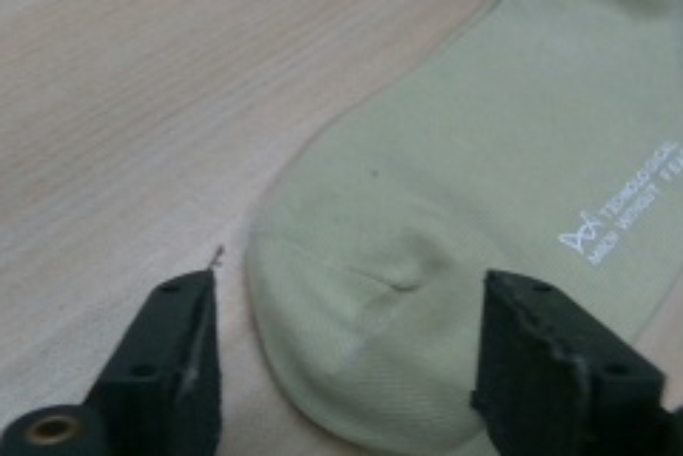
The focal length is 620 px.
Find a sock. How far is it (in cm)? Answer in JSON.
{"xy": [533, 163], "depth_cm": 15.0}
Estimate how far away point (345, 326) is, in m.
0.102
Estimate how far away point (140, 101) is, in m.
0.138
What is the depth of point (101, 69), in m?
0.140
